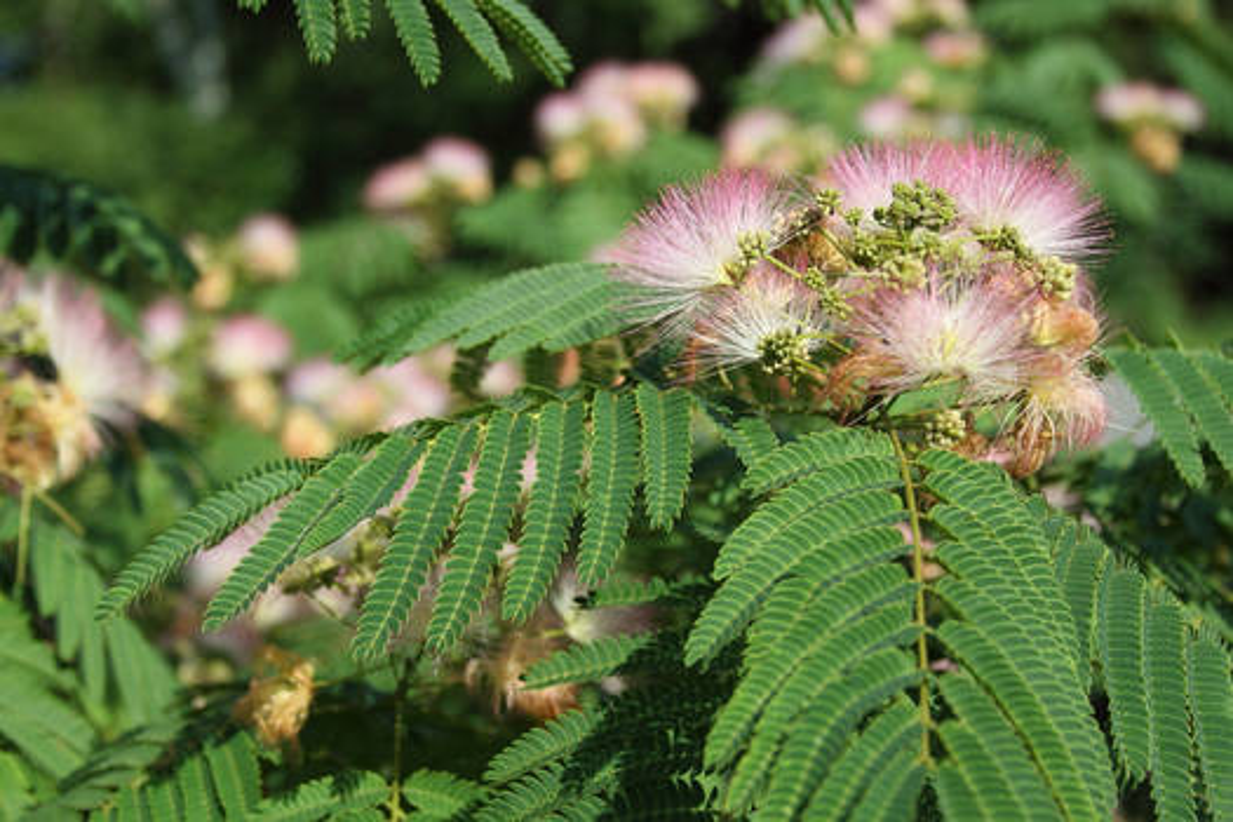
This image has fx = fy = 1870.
- The length of the bright green frond at pixel (480, 527) is what? No need to be exact.
- The span of the bright green frond at pixel (480, 527) along its longest direction is 74 millimeters.
- For a two-finger grasp, how wide is the green leaflet at pixel (414, 541)? No need to be exact.
- The estimated width of the green leaflet at pixel (414, 541) is 13 millimeters.
- How wide should I open the fingers to get around the bright green frond at pixel (480, 527)? No need to be exact.
- The true width of the bright green frond at pixel (480, 527) is 14 millimeters.
